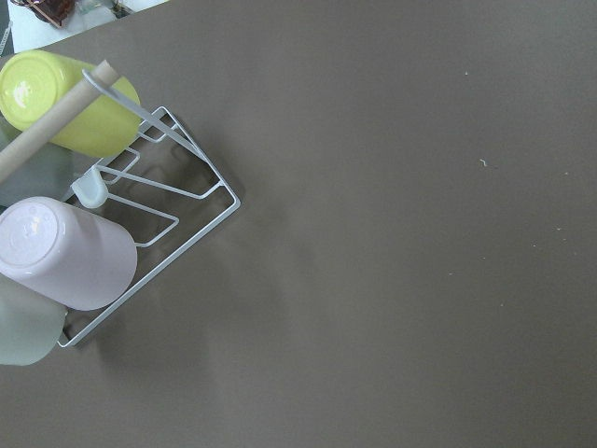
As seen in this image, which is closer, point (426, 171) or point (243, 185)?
point (426, 171)

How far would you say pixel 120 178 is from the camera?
0.450 metres

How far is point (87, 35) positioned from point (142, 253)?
0.257m

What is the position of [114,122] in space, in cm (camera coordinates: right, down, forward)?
(-14.5, -8.2, 34.1)

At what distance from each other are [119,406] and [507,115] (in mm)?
459

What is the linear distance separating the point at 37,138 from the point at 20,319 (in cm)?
13.6

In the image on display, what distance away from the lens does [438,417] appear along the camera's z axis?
0.373 m

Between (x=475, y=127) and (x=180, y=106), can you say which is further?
(x=180, y=106)

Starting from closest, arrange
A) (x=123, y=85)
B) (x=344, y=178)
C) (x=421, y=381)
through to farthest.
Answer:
(x=123, y=85) < (x=421, y=381) < (x=344, y=178)

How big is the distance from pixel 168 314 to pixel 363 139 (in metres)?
0.254

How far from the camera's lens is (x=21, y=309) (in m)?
0.315

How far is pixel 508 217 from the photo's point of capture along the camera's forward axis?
38.4 cm

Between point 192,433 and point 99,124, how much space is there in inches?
11.31

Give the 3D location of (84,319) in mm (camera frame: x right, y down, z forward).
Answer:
(-216, 94, 437)

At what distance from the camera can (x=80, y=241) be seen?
29.3 cm

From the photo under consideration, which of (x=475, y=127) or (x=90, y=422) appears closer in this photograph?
(x=475, y=127)

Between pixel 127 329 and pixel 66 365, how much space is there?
74 millimetres

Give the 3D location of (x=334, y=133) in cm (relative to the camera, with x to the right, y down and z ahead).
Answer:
(3.4, -9.1, 42.0)

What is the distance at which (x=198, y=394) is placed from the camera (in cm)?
41.1

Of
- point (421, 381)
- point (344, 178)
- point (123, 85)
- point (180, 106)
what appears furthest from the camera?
point (180, 106)

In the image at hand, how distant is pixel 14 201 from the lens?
317 mm

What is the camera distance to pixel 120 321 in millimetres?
433

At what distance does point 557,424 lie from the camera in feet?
1.171
